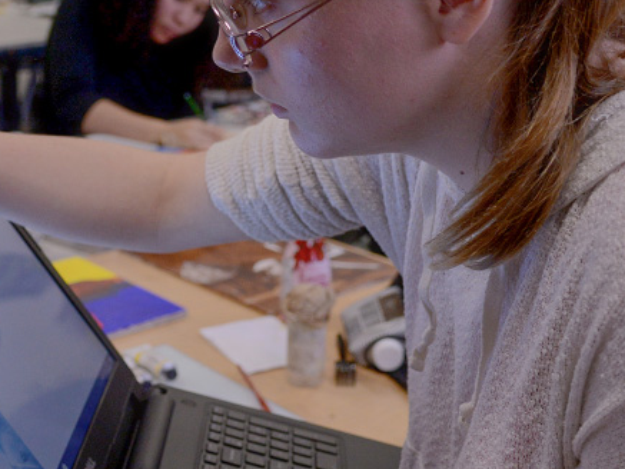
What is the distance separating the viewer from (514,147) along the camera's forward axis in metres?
0.68

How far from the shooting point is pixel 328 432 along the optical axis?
1084 mm

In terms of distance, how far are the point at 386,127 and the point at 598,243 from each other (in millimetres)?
166

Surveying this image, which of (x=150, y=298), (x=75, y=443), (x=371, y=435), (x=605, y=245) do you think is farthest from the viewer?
(x=150, y=298)

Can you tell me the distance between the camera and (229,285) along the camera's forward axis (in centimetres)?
154

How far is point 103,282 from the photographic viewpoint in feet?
4.90

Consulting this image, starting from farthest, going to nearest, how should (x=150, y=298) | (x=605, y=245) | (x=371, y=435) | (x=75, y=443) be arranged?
(x=150, y=298) > (x=371, y=435) > (x=75, y=443) > (x=605, y=245)

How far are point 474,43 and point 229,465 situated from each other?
19.6 inches

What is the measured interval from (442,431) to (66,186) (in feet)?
1.44

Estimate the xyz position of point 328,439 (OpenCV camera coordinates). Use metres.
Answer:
(0.01, 0.22, 1.07)

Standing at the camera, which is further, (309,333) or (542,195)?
(309,333)

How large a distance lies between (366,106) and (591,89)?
6.2 inches

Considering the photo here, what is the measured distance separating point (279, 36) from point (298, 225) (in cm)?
37

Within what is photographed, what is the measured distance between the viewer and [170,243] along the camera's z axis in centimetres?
108

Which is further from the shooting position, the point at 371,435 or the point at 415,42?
the point at 371,435

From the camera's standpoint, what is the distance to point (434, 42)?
0.69m

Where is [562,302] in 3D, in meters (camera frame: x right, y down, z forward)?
(0.16, 0.04, 0.67)

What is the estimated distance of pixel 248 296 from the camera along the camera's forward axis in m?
1.50

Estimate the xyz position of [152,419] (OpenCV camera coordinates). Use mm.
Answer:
(-168, 191, 1020)

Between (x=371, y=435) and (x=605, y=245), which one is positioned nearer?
(x=605, y=245)

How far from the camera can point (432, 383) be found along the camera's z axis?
0.91 metres

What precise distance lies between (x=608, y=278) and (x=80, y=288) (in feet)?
3.26

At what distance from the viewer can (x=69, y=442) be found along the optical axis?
0.85 metres
